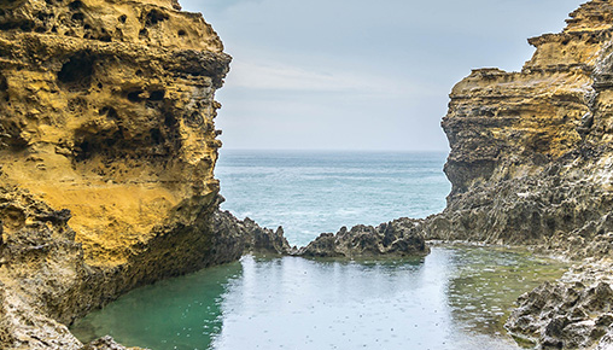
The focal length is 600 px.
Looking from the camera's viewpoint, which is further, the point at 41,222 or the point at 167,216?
the point at 167,216

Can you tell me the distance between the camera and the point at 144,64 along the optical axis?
11653 millimetres

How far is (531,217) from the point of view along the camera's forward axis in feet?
56.4

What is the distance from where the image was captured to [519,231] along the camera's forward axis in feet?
57.4

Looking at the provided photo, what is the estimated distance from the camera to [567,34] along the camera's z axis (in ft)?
80.0

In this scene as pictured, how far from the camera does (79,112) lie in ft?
36.4

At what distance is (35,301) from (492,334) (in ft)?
20.3

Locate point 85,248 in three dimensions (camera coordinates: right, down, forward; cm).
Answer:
(-354, 113, 1023)

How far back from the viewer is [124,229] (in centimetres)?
1107

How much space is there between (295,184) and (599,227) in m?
49.0

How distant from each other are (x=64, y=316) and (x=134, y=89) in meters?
4.49

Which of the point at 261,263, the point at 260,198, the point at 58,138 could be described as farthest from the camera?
the point at 260,198

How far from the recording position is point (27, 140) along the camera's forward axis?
410 inches

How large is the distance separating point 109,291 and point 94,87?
3675 millimetres

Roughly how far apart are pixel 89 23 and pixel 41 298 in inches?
201

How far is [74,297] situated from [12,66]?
159 inches

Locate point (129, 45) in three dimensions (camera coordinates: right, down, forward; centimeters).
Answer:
(-328, -250, 1143)

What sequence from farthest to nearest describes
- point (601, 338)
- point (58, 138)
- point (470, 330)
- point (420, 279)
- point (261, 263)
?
1. point (261, 263)
2. point (420, 279)
3. point (58, 138)
4. point (470, 330)
5. point (601, 338)

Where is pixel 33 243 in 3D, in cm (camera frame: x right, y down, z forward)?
(-386, 92, 910)

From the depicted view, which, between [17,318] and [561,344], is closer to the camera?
[17,318]

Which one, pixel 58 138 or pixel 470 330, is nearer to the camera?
pixel 470 330

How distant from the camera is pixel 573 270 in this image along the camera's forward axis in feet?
40.6

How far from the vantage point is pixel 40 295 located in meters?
8.64
